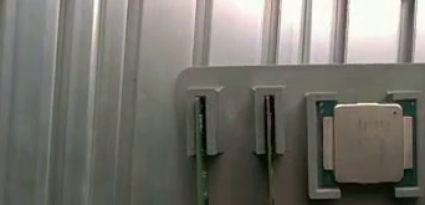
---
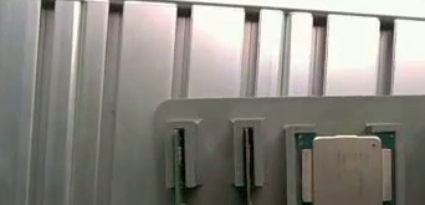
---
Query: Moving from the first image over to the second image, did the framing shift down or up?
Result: Up
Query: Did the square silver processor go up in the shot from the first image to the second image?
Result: No
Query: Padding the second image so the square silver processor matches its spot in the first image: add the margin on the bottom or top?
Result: Bottom
